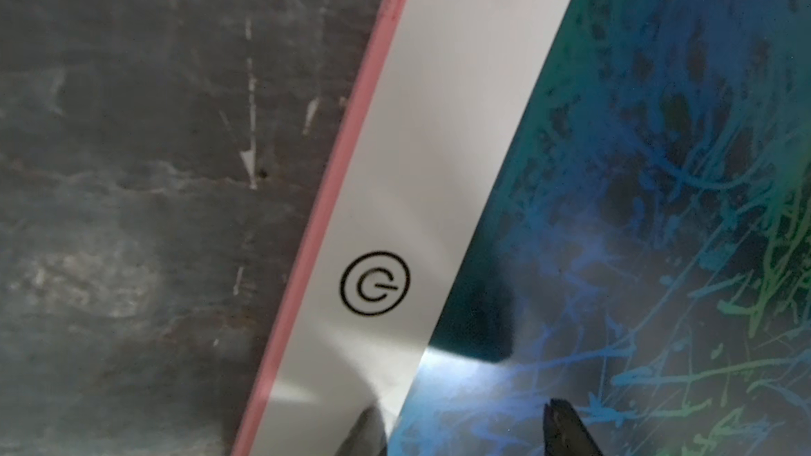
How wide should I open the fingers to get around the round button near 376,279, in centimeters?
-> 1.3 centimeters
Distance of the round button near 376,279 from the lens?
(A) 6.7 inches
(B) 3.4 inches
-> B
